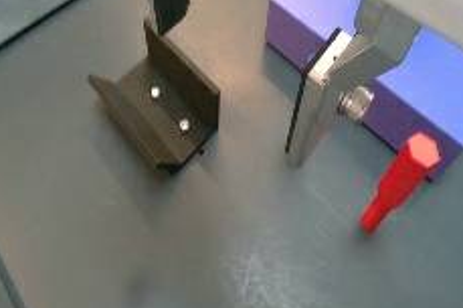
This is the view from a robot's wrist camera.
What's the end-to-end length of the red peg at <421, 152>? I need it in cm.
Answer: about 9.5 cm
how far away is the red peg at <421, 152> from the camera in this shot
I need it in cm.
Answer: about 22.7 cm
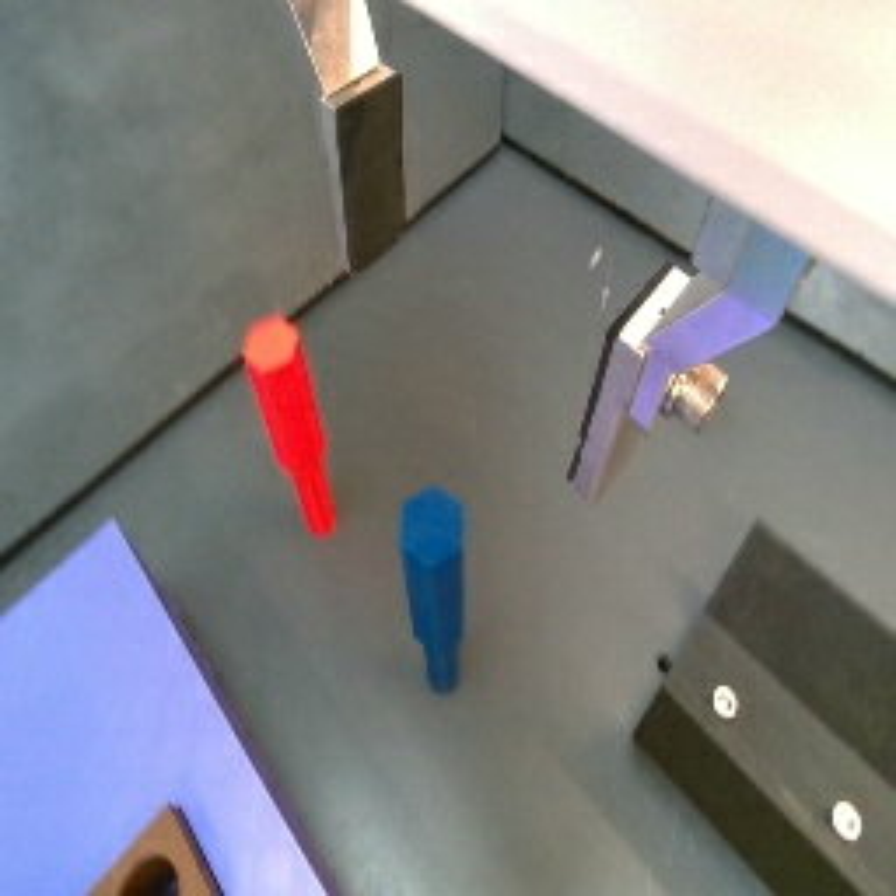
how far away is the red peg at <278, 372> from the camera in this shot
I need it in cm.
Answer: about 21.2 cm
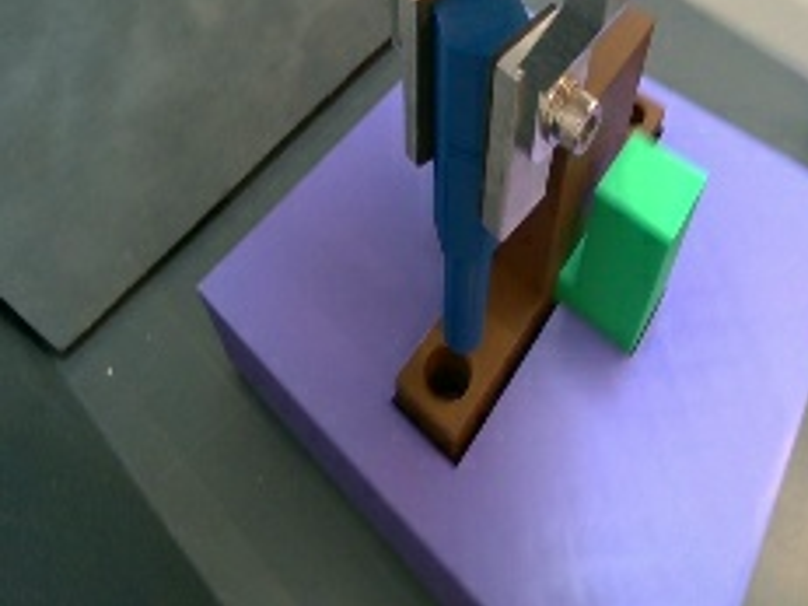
how far away is the lavender slab at <603, 537> from the camera in this shot
I need it in cm.
Answer: about 19.5 cm
